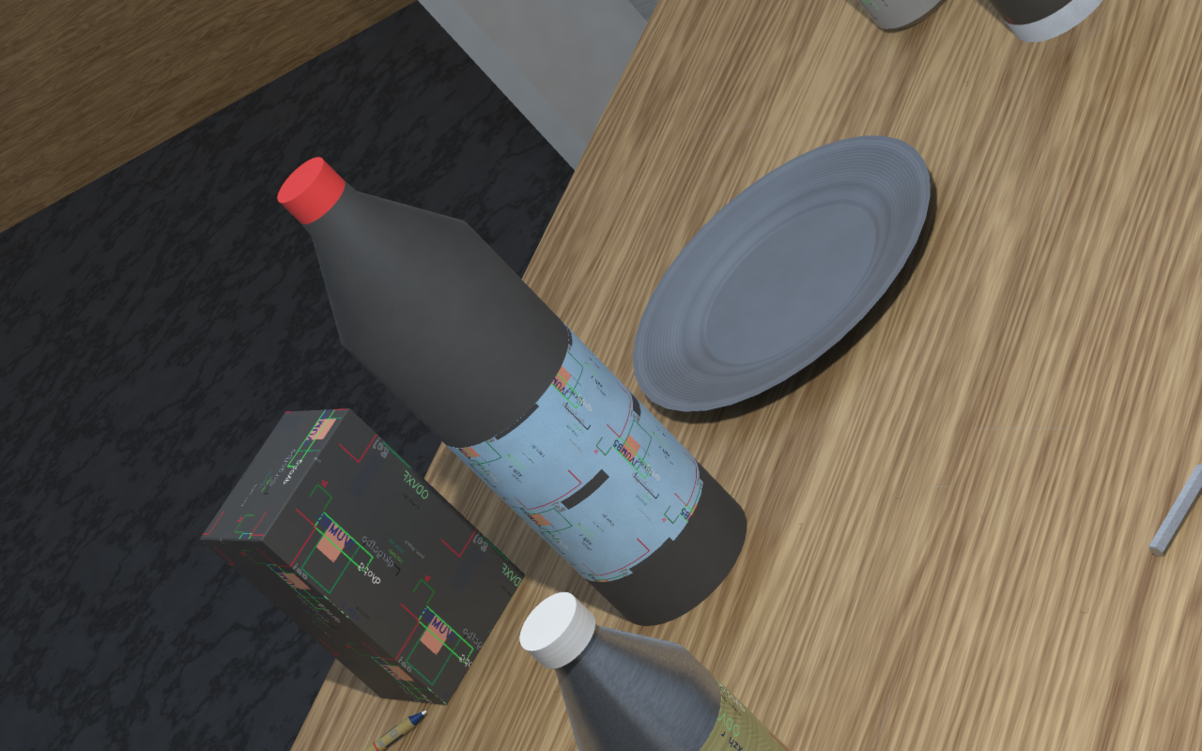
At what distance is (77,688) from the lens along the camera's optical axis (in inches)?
151.23

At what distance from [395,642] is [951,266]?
1.231 feet

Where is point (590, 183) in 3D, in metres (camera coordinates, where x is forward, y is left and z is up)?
(1.760, 0.008, 0.135)

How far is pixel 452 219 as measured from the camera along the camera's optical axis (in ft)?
4.134

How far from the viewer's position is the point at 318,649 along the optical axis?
11.280 ft

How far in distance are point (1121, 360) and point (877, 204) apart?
270 mm

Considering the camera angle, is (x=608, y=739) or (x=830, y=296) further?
(x=830, y=296)

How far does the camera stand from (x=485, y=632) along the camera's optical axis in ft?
4.747

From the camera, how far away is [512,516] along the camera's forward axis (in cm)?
152.2

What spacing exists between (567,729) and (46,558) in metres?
3.062

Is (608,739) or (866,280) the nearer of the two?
(608,739)

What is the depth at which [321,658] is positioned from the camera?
3.416 metres

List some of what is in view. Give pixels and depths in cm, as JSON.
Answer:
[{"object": "box", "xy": [364, 556], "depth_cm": 139.7}]

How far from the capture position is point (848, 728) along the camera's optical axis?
46.76 inches

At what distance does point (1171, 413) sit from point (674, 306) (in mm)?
422

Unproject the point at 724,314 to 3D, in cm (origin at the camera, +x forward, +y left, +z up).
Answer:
(151.1, -7.4, 3.6)

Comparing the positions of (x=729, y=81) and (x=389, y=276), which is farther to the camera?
(x=729, y=81)

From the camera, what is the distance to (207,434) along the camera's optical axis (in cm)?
416.4
